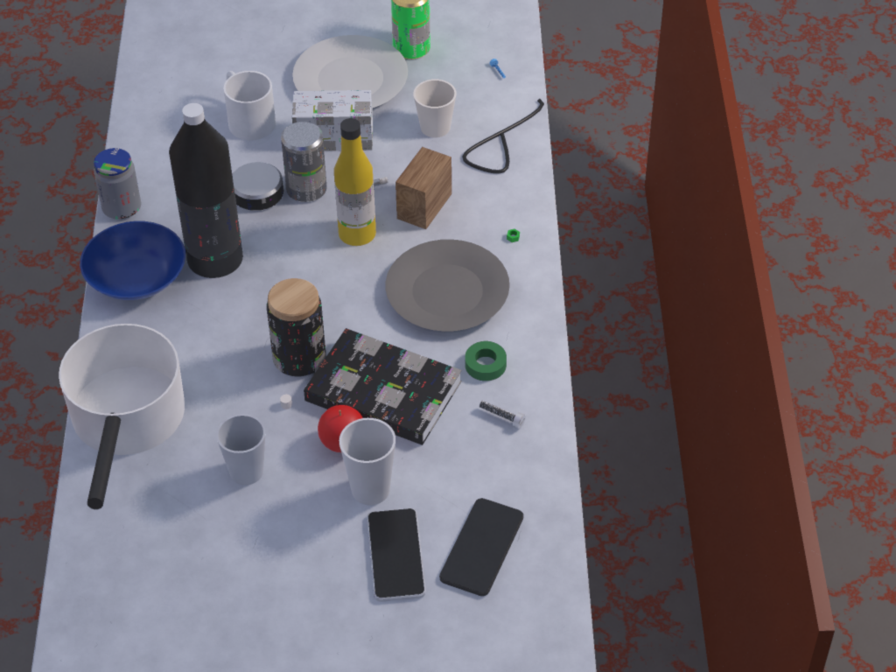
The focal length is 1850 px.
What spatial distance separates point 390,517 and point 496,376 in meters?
0.30

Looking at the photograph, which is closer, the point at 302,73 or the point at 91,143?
the point at 302,73

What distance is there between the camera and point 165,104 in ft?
10.28

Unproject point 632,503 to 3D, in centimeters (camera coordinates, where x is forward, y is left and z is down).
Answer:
(351.0, -35.0, 31.9)

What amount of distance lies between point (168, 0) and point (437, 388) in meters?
1.04

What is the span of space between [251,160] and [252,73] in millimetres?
148

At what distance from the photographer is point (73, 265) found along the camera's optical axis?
3.93m

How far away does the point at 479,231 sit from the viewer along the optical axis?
2.93 meters

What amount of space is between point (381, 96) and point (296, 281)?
56.4 cm

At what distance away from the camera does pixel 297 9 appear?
10.811ft

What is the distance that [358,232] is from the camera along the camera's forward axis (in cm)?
289.0

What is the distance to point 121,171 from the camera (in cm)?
287.9

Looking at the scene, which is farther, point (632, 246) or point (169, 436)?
point (632, 246)

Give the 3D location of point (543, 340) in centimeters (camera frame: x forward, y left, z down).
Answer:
(278.2, -14.4, 0.7)

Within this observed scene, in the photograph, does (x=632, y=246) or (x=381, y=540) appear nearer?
(x=381, y=540)

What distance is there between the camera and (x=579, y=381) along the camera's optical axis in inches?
145.97

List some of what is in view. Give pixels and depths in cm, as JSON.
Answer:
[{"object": "plate", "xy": [447, 284], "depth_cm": 285.3}, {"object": "block", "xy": [423, 187], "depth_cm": 288.0}]

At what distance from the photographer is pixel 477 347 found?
2.75m
